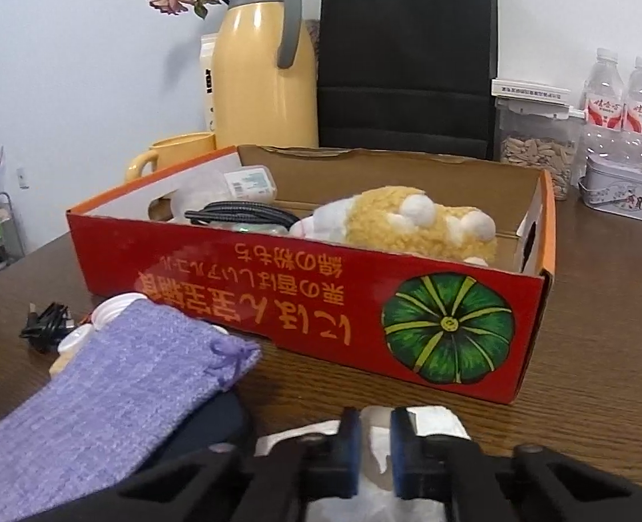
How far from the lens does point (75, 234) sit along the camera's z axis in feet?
0.945

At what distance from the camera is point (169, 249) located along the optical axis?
237 mm

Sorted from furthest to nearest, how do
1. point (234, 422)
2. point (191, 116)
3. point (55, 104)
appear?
point (55, 104) > point (191, 116) > point (234, 422)

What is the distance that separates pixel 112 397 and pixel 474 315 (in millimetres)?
153

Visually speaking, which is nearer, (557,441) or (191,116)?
(557,441)

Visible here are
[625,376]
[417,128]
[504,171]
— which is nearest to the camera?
[625,376]

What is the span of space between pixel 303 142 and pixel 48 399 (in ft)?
1.484

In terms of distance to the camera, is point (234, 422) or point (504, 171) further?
point (504, 171)

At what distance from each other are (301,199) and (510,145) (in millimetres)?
278

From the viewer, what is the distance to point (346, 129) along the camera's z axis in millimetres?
610

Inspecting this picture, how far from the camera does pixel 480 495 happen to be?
0.203 ft

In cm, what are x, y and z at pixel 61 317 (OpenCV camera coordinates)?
(-18.0, 3.2, 25.2)

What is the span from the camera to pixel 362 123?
1.955 ft

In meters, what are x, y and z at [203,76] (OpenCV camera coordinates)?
(-0.189, -0.291, 0.604)

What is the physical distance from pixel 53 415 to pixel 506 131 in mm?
551

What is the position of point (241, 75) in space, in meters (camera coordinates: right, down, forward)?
(-0.103, -0.232, 0.488)

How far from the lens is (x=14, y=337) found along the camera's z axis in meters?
0.268

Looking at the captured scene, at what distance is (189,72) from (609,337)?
2.965 feet

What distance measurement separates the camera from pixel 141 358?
0.558 feet

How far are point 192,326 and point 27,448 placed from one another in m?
0.094

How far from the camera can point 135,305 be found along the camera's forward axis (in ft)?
0.682

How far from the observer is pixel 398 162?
1.276 feet

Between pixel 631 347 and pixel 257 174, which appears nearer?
pixel 631 347
